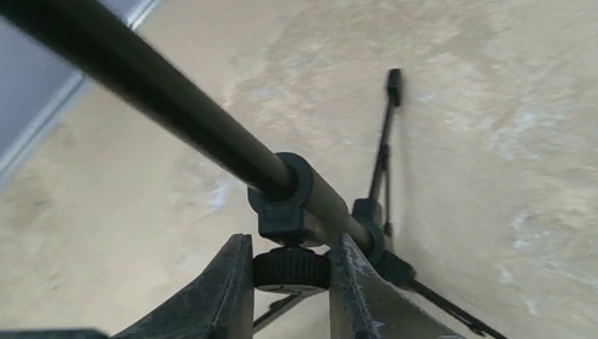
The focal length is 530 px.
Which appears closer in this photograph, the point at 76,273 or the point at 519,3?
the point at 519,3

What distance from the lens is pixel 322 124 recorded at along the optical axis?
32.2 cm

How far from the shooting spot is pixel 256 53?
357 mm

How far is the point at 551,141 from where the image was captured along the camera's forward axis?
0.895 ft

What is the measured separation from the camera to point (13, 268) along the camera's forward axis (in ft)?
1.210

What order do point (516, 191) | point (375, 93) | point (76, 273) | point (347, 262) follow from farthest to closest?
point (76, 273)
point (375, 93)
point (516, 191)
point (347, 262)

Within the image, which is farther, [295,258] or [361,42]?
[361,42]

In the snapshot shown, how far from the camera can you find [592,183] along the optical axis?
259 millimetres

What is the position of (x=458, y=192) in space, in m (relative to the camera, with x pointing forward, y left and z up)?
(0.281, -0.086, -0.012)

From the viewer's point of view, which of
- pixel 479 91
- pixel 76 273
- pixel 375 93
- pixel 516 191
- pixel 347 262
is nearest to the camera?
pixel 347 262

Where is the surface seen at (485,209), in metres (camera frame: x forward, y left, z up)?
(0.273, -0.097, -0.021)

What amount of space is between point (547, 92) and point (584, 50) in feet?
0.100

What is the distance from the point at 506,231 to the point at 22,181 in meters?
0.341

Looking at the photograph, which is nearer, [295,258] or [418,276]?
[295,258]

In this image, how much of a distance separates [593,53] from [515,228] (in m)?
0.105

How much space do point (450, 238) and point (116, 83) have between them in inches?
8.97

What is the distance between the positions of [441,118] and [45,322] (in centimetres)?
28.7

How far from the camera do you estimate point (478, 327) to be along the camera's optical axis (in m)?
0.248

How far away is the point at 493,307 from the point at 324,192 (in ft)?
0.507

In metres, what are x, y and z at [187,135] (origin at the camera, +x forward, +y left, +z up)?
(0.099, 0.021, 0.006)

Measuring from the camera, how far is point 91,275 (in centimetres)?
34.4

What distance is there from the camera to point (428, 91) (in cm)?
30.6

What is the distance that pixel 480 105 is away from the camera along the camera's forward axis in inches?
11.51
